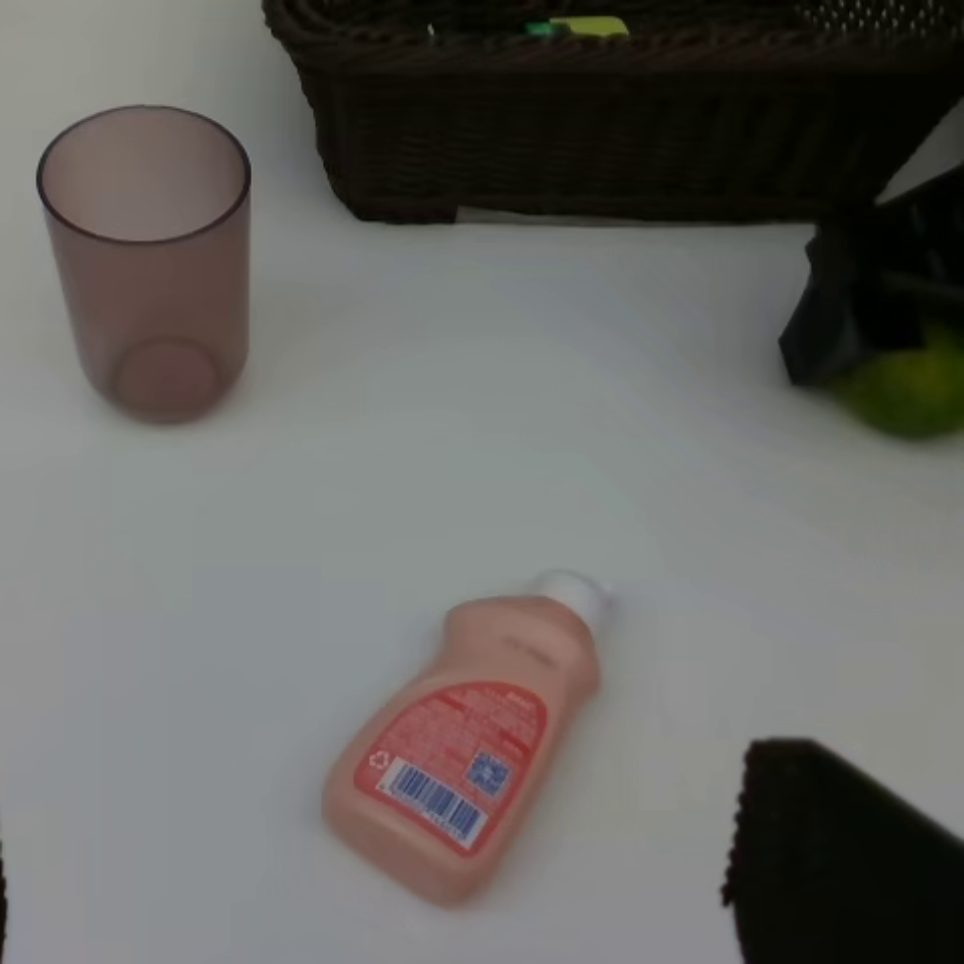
To get farther from the mauve cup, which way should the gripper slide sideways in the camera's view, left or right?
Right.
Stitching this image onto the right end of a panorama, would the green-yellow fruit at (908, 392) sit nearer the stitch line than the far edge?
No.
Suppose the mauve cup were carried across to the other side of the gripper. Would the gripper then be to the right of it, as the camera sees it?
No.
Which thirds line could the green-yellow fruit at (908, 392) reach without crossing the centre of the frame: right or left?
Right.
